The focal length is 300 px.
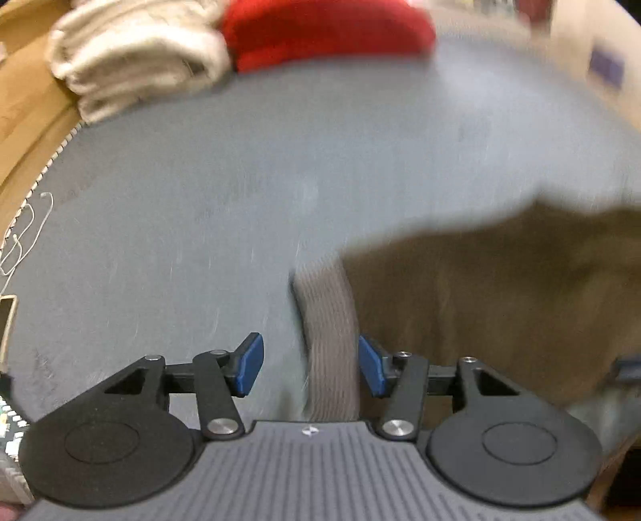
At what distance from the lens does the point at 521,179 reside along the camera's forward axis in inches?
13.96

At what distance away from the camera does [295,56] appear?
65.9 cm

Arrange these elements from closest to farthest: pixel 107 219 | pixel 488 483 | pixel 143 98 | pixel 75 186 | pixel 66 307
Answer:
1. pixel 488 483
2. pixel 66 307
3. pixel 107 219
4. pixel 75 186
5. pixel 143 98

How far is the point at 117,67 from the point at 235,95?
0.39 meters

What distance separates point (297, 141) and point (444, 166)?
23.0 cm

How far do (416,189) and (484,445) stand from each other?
357 millimetres

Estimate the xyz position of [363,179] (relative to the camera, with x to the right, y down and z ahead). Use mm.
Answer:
(74, -113, 380)

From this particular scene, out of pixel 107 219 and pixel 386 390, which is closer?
pixel 386 390

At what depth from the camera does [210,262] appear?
32.4 centimetres

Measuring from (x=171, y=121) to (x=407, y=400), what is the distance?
69.9 centimetres

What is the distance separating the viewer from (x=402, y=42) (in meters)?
0.62

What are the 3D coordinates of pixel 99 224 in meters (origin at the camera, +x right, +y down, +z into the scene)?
(-0.341, -0.064, 0.395)

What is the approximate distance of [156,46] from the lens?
0.52 metres

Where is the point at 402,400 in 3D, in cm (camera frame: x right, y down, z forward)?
(2.5, 3.7, 7.1)

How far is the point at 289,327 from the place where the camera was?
0.27m

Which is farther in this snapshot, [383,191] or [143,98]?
[143,98]

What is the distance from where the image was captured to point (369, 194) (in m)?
0.36

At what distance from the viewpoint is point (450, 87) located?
52.8 cm

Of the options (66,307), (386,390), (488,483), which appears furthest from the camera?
(66,307)

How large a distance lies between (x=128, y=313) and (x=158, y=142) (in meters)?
0.39

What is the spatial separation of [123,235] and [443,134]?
528mm

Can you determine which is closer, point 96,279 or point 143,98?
point 96,279

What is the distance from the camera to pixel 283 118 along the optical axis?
49.6 centimetres
